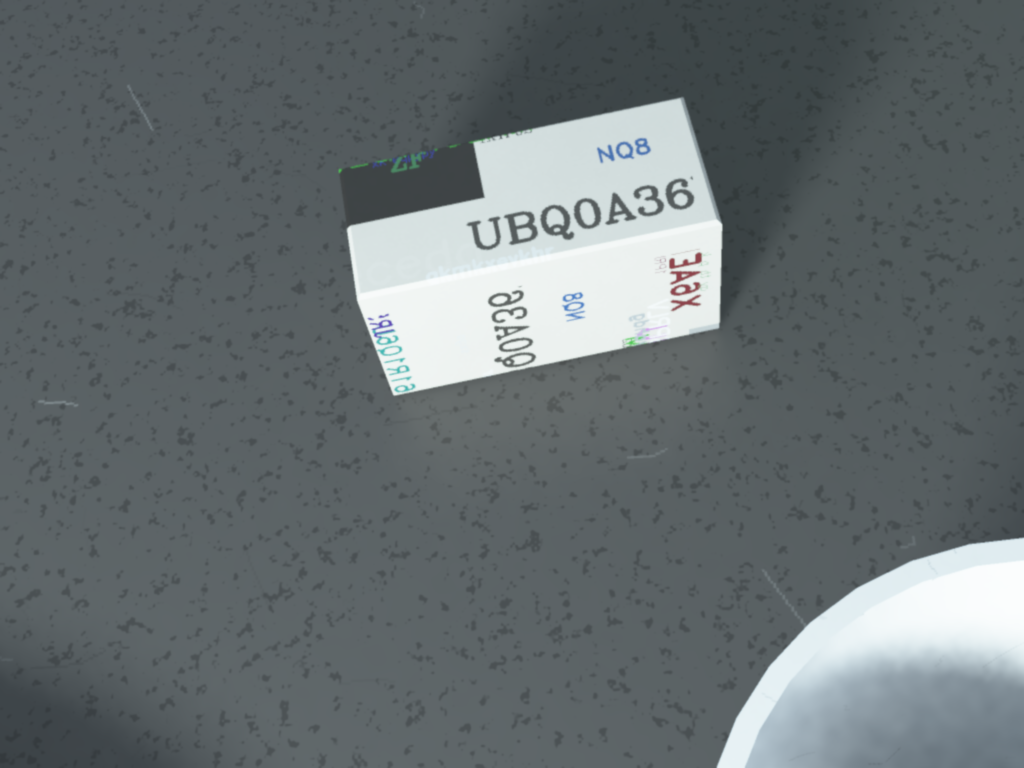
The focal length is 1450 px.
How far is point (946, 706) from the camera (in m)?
0.214
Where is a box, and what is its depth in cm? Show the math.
Location: (535, 246)
Endpoints: (355, 284), (716, 209)
Apparent size = √((716 − 355)² + (284 − 209)²) = 369 px
Actual size ≈ 7.0 cm
Distance from the camera = focal length × actual size ÷ apparent size = 1450 × 7.0 ÷ 369 = 27.5 cm
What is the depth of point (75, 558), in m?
0.298
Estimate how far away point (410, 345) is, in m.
0.291
